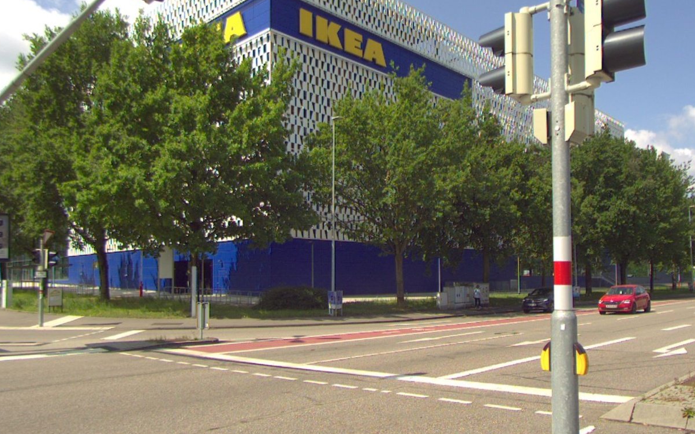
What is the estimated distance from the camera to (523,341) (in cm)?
1416

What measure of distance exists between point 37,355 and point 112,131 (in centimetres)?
1936

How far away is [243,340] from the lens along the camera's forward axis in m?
15.2

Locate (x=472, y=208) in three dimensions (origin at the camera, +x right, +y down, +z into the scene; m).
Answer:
(8.27, -0.49, 38.12)

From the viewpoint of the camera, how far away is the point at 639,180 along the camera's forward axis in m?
51.8

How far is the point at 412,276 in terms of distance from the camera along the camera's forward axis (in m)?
59.1

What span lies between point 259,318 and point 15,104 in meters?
32.0

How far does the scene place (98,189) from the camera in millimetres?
26136

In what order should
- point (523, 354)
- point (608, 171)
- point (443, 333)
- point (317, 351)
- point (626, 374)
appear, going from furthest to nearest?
point (608, 171) → point (443, 333) → point (317, 351) → point (523, 354) → point (626, 374)

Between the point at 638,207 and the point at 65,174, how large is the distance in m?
47.4

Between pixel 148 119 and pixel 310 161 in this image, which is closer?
pixel 310 161

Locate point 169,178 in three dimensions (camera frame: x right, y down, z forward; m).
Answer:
(-8.16, -1.70, 25.91)

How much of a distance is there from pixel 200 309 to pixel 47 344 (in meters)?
4.24

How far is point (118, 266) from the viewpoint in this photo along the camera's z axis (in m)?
63.3

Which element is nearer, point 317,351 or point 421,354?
point 421,354

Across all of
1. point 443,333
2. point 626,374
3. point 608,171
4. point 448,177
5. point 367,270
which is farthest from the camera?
point 608,171

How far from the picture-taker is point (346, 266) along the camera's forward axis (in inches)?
2039

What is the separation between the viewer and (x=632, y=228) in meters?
53.7

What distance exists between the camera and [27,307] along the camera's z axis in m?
27.0

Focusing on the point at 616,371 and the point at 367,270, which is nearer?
the point at 616,371

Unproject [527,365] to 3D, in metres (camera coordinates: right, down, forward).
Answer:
(3.13, 2.47, 9.83)

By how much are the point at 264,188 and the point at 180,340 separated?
18.0 metres

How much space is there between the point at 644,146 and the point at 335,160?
4235cm
